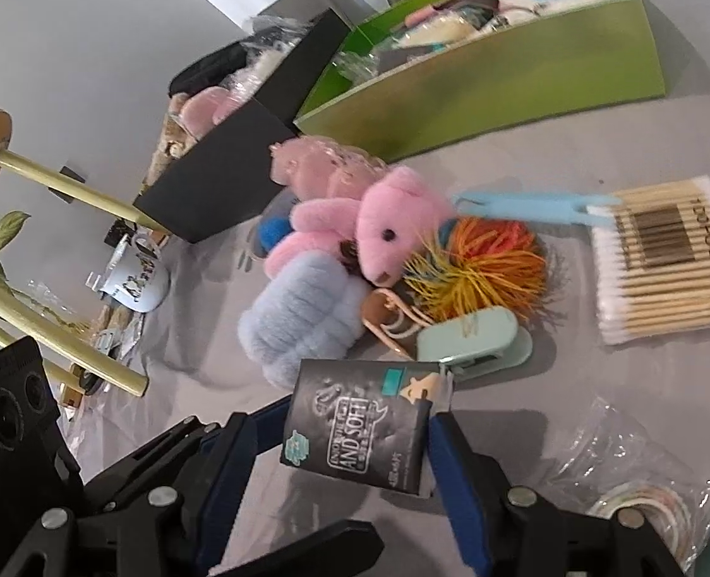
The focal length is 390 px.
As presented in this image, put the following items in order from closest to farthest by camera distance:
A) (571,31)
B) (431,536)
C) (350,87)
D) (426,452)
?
(426,452), (431,536), (571,31), (350,87)

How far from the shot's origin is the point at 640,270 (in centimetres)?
12.2

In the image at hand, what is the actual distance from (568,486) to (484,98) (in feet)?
0.74

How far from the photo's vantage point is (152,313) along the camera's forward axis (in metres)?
0.52

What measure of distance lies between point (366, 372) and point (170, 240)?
63.4 cm

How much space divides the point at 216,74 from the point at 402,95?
0.764 ft

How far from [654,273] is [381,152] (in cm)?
22.8

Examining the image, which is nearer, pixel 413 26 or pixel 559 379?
pixel 559 379

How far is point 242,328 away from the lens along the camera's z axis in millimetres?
224

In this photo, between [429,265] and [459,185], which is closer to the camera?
[429,265]

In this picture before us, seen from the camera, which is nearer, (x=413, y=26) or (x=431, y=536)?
(x=431, y=536)

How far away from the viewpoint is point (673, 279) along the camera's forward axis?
4.35 inches

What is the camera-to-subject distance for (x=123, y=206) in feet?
2.04

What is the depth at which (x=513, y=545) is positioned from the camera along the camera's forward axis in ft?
0.20

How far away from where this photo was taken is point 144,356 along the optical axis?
1.422ft

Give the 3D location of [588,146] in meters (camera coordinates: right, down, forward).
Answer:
(0.138, -0.087, 0.189)

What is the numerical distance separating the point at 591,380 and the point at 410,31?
297mm

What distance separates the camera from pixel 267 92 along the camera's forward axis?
285mm

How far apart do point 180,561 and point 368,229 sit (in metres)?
0.17

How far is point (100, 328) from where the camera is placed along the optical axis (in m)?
0.68

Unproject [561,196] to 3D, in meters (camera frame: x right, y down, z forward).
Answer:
(0.099, -0.046, 0.165)

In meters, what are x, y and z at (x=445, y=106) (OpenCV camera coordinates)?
(0.062, -0.125, 0.241)

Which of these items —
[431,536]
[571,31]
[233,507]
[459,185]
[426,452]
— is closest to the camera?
[233,507]
